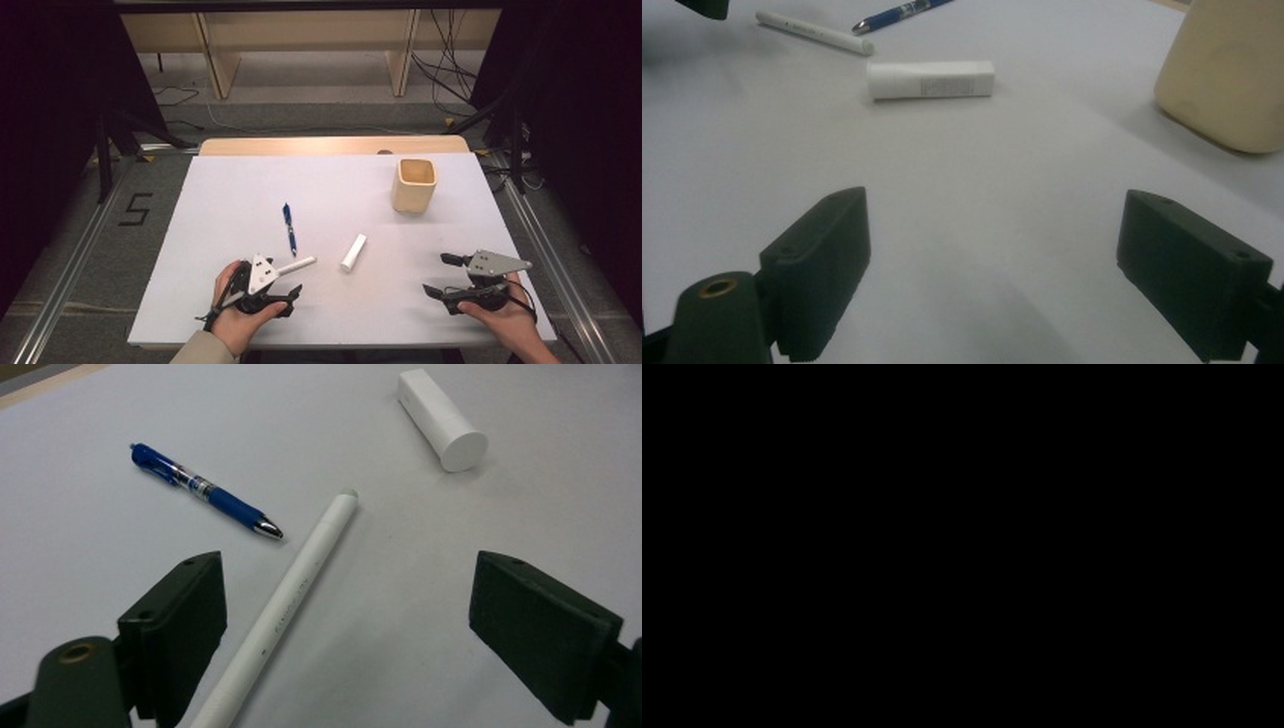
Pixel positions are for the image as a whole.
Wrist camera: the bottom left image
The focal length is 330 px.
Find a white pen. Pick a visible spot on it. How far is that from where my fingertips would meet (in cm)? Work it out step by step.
Where the fingertips would meet: pixel (348, 568), depth ≈ 11.4 cm
White pen: pixel (283, 607), depth ≈ 14.9 cm
Ahead = object depth − fingertip depth = 14.9 − 11.4 = 3.5 cm
Right of the fingertips ≈ -2.6 cm
Down from the fingertips ≈ 2.0 cm
Total distance = √(ahead² + right² + down²) = √(3.5² + (-2.6)² + 2.0²) = 4.8 cm
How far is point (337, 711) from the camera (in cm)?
12.9
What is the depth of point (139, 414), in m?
0.277
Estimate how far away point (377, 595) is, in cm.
15.7
